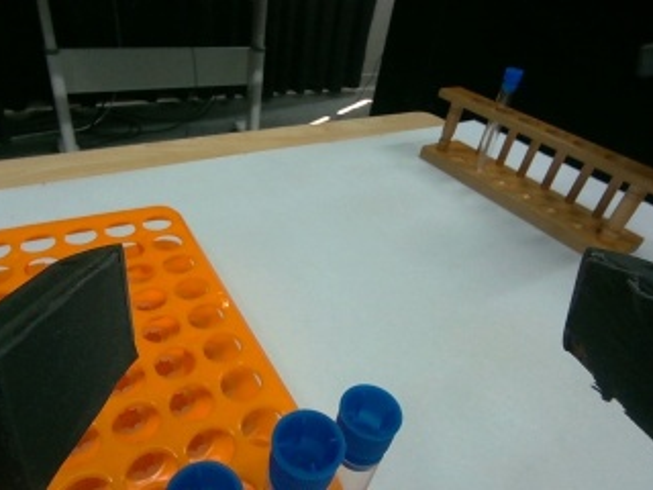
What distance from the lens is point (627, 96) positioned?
3.100 feet

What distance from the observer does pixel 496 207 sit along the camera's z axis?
0.477 m

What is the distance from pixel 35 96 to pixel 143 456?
2189 millimetres

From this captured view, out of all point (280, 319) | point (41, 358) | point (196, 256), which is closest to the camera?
point (41, 358)

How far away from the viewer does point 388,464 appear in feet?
0.743

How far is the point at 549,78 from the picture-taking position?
1.077 metres

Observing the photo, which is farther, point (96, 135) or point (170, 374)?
point (96, 135)

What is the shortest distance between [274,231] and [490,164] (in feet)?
0.976

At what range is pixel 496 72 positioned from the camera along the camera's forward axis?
119.7 centimetres

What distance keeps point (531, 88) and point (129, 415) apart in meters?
1.205

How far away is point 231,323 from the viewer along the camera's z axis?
22.1cm

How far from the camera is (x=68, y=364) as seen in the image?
6.5 centimetres

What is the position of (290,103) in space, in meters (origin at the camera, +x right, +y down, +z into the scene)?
(-0.206, -0.806, 2.512)

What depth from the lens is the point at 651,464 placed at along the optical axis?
255mm

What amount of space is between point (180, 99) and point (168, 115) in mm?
182

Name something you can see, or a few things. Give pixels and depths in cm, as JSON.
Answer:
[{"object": "blue caps", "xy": [323, 437], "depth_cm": 10.3}]

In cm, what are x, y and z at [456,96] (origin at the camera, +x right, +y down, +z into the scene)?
(14.3, -16.4, 49.8)

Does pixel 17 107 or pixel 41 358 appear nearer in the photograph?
pixel 41 358
